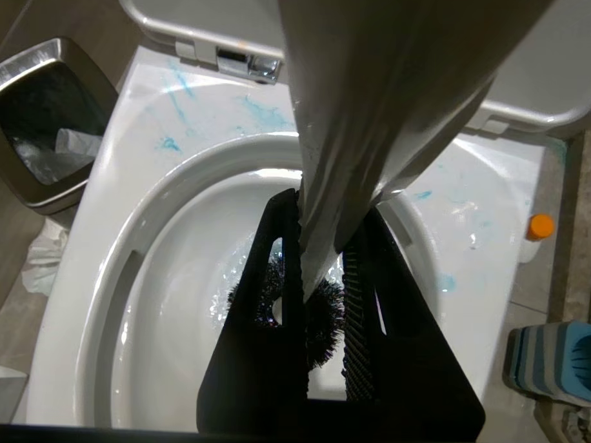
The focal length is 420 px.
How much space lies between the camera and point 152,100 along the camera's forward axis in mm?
396

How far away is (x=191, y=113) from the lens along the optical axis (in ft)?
1.290

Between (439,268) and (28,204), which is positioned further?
(28,204)

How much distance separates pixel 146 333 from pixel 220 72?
272mm

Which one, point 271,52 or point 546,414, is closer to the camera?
point 271,52

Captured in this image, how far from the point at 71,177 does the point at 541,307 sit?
0.803 m

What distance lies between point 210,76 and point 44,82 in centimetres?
33.1

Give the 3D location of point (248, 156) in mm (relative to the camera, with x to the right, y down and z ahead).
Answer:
(-48, -65, 414)

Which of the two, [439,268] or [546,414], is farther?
[546,414]

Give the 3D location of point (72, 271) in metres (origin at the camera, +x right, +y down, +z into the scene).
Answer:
(-0.193, 0.043, 0.350)

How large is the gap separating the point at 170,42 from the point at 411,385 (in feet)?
1.334

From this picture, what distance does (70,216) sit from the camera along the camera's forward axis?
549 mm

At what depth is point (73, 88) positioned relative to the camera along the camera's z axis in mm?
597

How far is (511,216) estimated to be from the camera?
0.378 m

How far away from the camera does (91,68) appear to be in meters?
0.558

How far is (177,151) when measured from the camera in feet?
1.255

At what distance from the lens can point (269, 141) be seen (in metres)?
0.395

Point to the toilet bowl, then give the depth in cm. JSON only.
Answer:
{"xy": [78, 276], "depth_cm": 34.9}
